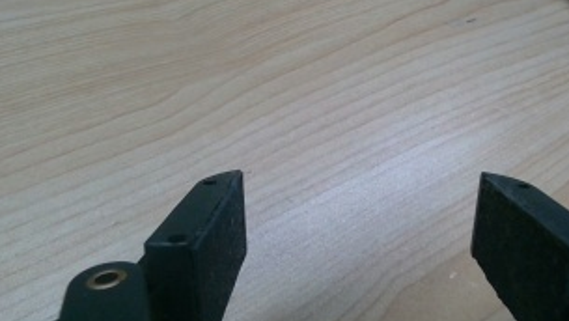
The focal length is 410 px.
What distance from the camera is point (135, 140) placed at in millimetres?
167

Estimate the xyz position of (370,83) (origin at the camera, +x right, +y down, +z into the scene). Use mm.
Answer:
(40, -35, 185)

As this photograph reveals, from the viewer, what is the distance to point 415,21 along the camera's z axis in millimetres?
211

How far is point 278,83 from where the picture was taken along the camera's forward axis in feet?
0.61

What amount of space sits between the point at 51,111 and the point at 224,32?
0.277 feet

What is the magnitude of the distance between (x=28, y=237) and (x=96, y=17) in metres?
0.12

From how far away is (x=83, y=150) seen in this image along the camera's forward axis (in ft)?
0.54

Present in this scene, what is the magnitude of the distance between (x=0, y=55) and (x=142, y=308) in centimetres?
18.6

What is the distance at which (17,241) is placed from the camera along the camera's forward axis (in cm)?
14.3

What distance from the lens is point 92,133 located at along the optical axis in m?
0.17

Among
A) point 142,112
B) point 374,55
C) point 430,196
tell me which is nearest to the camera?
point 430,196

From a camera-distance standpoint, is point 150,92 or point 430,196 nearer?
point 430,196

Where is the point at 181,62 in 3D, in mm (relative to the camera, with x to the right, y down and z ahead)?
(-47, -45, 194)

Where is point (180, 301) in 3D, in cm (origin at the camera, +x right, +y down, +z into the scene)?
(-1.8, 2.5, 7.1)

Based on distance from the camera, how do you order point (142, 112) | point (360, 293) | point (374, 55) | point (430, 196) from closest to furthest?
point (360, 293) < point (430, 196) < point (142, 112) < point (374, 55)

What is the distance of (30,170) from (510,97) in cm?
20.2

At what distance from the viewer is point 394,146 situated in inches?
6.45

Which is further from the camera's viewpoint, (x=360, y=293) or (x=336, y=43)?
(x=336, y=43)

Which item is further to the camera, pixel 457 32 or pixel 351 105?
pixel 457 32

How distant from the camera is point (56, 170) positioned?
15.9 cm

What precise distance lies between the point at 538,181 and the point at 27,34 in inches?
9.38

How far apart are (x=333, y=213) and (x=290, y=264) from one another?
0.03 meters

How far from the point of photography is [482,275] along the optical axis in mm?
131
